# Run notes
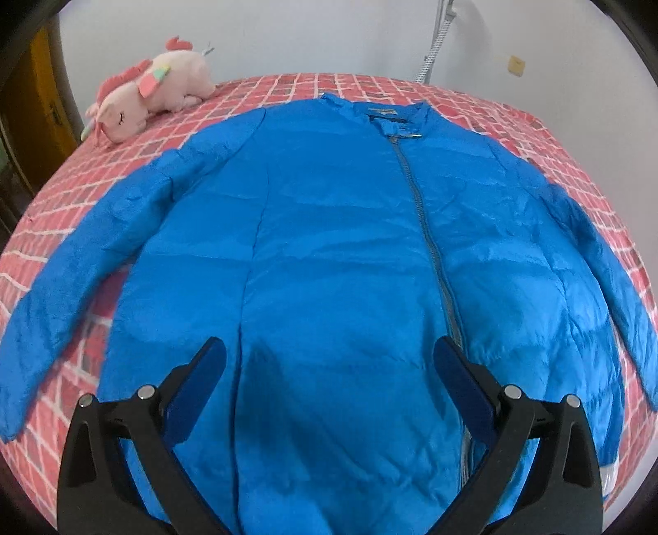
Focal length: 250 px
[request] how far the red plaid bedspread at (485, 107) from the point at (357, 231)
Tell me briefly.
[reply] Best guess: 63.3 cm.
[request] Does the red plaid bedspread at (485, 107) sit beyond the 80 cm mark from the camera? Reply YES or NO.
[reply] NO.
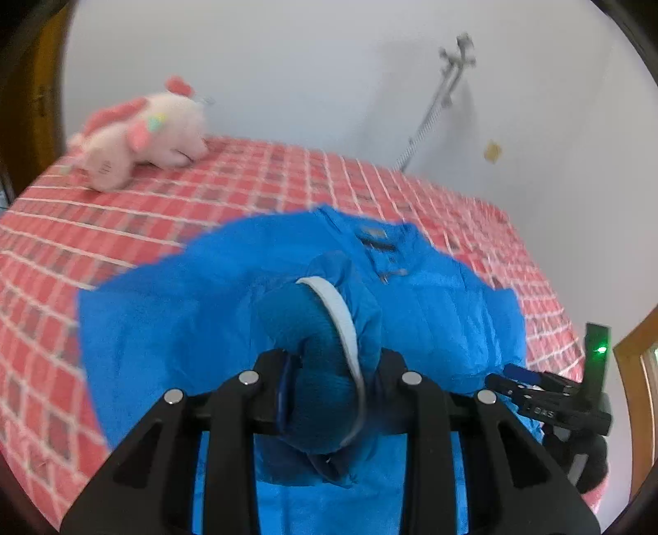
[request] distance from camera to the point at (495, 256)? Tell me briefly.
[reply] Depth: 52.8 cm.
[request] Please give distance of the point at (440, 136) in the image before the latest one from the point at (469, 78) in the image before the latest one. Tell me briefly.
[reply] Around 91.4 cm.
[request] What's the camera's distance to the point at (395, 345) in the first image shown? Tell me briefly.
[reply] 13.0 cm.
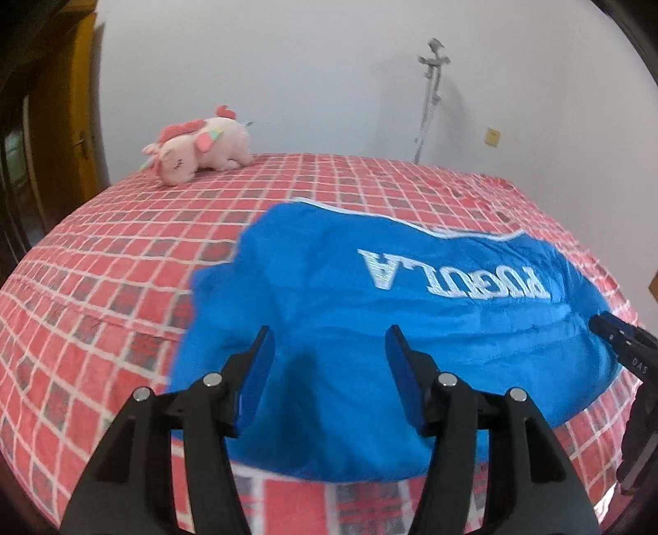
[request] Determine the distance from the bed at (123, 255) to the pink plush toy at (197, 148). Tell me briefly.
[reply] About 34.2 cm, straight-line.
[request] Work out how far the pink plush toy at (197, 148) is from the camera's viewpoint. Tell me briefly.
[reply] Looks like 48.8 cm.
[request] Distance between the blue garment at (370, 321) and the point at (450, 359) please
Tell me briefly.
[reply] I'd say 6.2 cm.
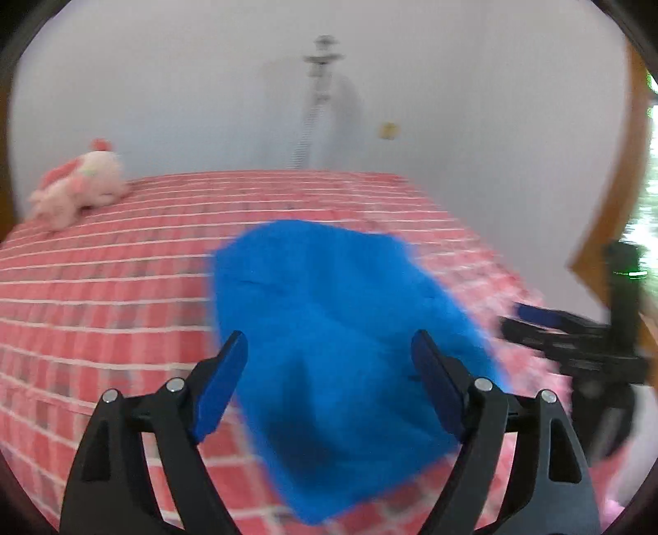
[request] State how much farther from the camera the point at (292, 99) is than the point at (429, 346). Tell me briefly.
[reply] by 85.6 cm
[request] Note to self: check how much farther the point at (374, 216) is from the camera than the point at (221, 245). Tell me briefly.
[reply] Approximately 20.0 cm.
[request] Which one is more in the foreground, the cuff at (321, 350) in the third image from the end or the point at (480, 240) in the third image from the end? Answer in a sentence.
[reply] That would be the cuff at (321, 350) in the third image from the end.
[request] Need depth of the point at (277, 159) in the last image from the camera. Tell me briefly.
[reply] Somewhere near 112.2 cm.
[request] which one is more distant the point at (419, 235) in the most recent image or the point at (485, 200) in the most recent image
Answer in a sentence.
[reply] The point at (485, 200) in the most recent image is deeper.
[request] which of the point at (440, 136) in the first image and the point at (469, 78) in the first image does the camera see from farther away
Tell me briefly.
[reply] Farther: the point at (469, 78) in the first image
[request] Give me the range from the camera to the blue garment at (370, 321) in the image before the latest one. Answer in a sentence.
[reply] The blue garment at (370, 321) in the image before the latest one sits about 16.7 cm away.
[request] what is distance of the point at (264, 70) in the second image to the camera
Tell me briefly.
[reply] Somewhere near 71.3 cm.
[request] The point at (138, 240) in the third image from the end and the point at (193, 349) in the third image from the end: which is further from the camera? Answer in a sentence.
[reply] That's the point at (138, 240) in the third image from the end.
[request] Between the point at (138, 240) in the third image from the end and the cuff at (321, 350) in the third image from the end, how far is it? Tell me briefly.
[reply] Roughly 31.5 cm.
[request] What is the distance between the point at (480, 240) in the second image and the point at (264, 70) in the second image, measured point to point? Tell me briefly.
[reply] Best guess: 94.1 cm.
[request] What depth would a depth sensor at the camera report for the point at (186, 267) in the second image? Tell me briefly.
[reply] It's 23.6 cm away.
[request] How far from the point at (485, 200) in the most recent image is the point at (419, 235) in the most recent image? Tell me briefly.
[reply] That's roughly 103.1 cm.
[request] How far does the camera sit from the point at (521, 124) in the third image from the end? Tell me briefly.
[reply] Maybe 81.5 cm.
